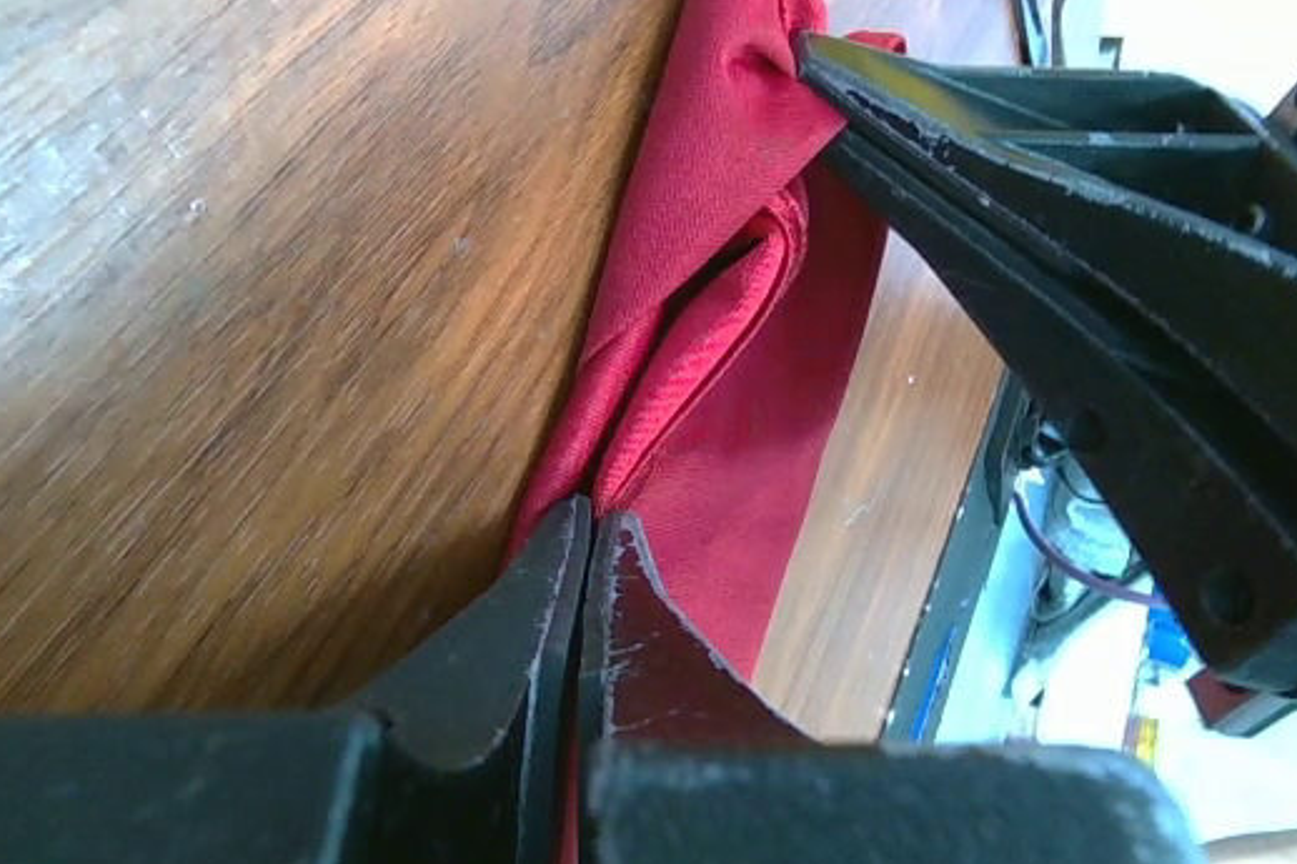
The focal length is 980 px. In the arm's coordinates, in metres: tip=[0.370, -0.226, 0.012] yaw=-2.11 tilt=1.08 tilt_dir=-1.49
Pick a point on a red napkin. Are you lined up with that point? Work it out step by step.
Red napkin: at (742, 259)
Where the gripper would land if lowered vertically: (550, 514)
Gap right in the image ≈ 0.029 m
Gap up in the image ≈ 0.037 m
Image right, in the arm's axes = (cos(yaw), sin(yaw)) = (cos(-2.11), sin(-2.11)) = (-0.513, -0.858)
Image up, in the arm's axes = (-sin(yaw), cos(yaw)) = (0.858, -0.513)
Move = gap right × image right + gap up × image up = 0.029 × (-0.513, -0.858) + 0.037 × (0.858, -0.513) = (0.017, -0.044) m
Target = tip + move = (0.370, -0.226) + (0.017, -0.044) = (0.387, -0.270) m
Distance to move = √(0.017² + (-0.044)²) = 0.047 m
Lined up (within 0.02 m)? 0.047 ≥ 0.02, so no
